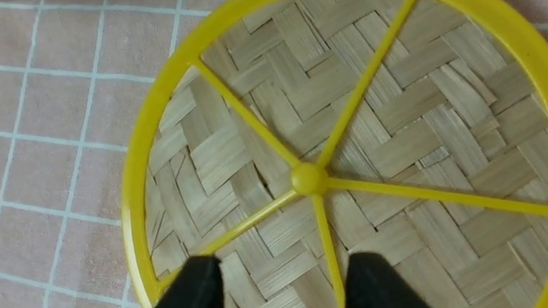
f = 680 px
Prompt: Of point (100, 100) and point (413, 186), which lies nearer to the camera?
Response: Point (413, 186).

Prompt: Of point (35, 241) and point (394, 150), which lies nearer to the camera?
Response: Point (394, 150).

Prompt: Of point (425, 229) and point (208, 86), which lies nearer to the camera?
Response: Point (425, 229).

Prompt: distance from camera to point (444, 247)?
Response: ~0.287 m.

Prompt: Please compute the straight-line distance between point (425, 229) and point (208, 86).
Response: ~0.129 m.

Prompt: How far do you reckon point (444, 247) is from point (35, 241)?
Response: ~0.232 m.

